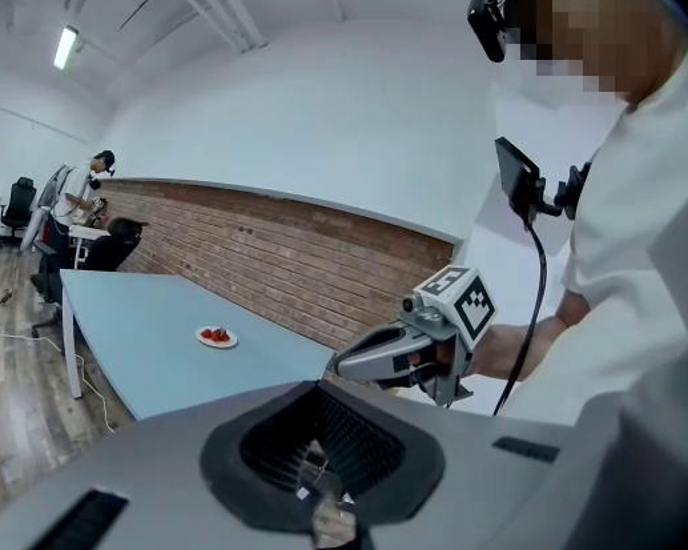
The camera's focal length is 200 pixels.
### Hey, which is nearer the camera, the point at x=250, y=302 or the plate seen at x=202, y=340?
plate seen at x=202, y=340

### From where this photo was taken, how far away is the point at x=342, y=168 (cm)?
85.5

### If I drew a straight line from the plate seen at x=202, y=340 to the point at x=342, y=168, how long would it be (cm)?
89.1

